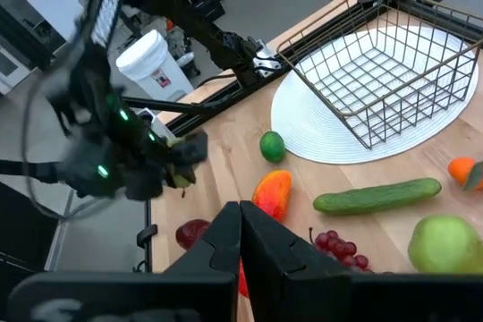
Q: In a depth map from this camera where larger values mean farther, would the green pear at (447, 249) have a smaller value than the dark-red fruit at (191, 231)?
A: yes
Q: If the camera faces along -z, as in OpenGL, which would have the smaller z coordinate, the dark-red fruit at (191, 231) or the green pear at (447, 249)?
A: the dark-red fruit
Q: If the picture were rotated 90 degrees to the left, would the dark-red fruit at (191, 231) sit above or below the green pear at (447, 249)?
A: below
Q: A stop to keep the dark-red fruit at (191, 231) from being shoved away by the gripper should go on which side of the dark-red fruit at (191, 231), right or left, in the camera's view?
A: left
